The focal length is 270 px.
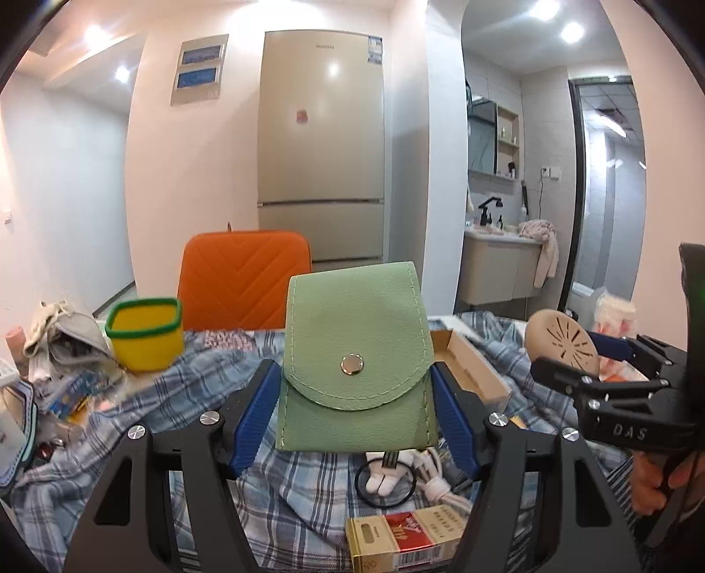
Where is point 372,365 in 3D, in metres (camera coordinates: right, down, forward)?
(0.009, 0.030, 0.111)

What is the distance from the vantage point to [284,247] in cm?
56.7

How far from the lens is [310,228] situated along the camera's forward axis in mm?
1039

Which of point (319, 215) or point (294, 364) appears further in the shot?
point (319, 215)

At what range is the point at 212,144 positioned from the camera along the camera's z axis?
1.208m

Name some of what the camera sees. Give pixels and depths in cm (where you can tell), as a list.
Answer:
- red-and-gold cigarette pack (406, 542)
- coiled white cable (423, 481)
- plaid cloth (146, 410): 21.3 cm
- green pouch (357, 368): 11.0 cm
- beige fridge (324, 146): 94.0 cm
- orange chair (245, 282): 57.9 cm

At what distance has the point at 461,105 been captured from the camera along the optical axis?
1.058 m

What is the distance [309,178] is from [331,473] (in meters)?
0.981

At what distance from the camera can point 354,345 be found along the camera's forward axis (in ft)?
0.383

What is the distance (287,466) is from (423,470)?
5.33 inches

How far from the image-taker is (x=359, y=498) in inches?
7.77

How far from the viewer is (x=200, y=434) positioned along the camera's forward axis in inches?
2.43

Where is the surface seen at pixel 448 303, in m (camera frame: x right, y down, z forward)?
(0.539, 0.054, 1.433)

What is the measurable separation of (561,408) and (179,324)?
0.556 meters

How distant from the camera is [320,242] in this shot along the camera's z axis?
3.499 ft

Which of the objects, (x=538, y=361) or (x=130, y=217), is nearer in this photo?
(x=538, y=361)

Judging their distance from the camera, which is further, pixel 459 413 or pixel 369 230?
pixel 369 230

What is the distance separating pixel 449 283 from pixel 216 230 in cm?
133.4
